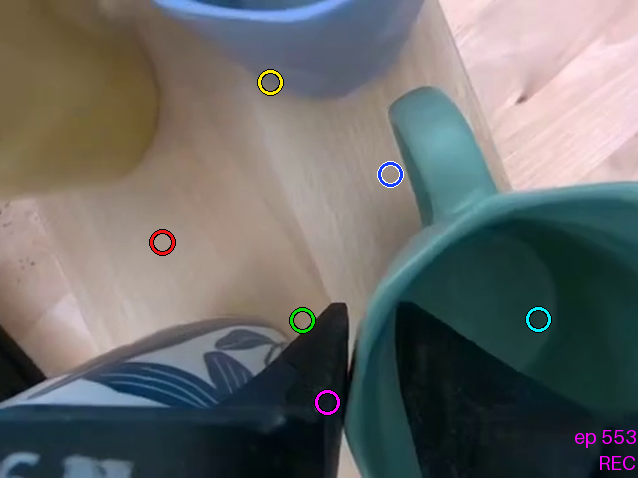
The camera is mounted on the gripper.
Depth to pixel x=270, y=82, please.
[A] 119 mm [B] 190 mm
B
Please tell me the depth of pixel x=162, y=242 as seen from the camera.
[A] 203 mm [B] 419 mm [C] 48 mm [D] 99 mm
A
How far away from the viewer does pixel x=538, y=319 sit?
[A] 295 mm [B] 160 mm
B
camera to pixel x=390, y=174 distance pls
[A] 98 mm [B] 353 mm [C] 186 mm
C
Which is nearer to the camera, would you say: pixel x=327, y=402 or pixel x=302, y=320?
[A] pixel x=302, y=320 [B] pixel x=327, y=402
B
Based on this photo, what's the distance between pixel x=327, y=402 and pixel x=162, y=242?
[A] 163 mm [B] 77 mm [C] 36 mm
A
